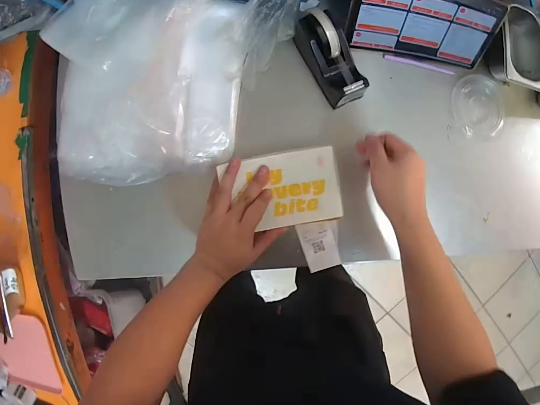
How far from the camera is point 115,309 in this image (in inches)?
42.91

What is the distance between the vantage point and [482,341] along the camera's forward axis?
318mm

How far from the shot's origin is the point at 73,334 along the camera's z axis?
70.5 cm

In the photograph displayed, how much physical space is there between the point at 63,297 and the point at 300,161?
64.8 centimetres

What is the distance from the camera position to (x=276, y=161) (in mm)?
500

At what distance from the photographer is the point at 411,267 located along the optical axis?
1.231 ft

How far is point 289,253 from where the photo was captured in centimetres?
56.7

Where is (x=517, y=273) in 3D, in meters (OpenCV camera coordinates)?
(1.378, 0.357, 1.451)

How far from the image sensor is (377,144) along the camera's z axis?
41.7 centimetres

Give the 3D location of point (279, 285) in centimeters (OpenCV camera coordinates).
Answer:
(3.8, 36.3, 142.7)

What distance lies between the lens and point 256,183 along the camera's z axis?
1.627 ft

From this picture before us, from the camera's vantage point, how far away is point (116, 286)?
1161 millimetres

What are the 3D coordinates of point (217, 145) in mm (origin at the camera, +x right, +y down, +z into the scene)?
(-85, -92, 523)

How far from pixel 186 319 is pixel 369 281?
1.21 m
